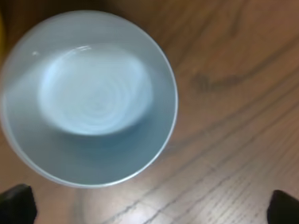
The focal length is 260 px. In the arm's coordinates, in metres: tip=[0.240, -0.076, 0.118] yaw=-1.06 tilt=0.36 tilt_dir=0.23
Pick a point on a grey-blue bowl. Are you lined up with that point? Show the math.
Grey-blue bowl: pixel (88, 98)
Going straight down, the gripper lands at: (134, 145)
Gap right in the picture ≈ -0.038 m
Gap up in the picture ≈ 0.039 m
Picture right, in the arm's axes = (cos(yaw), sin(yaw)) = (cos(-1.06), sin(-1.06)) = (0.489, -0.872)
Picture up, in the arm's axes = (-sin(yaw), cos(yaw)) = (0.872, 0.489)
Move = gap right × picture right + gap up × picture up = -0.038 × (0.489, -0.872) + 0.039 × (0.872, 0.489) = (0.015, 0.052) m
New position = tip + move = (0.240, -0.076) + (0.015, 0.052) = (0.255, -0.024) m
Length of the move = √(0.015² + 0.052²) = 0.054 m
Lined up (within 0.02 m)? 0.054 ≥ 0.02, so no
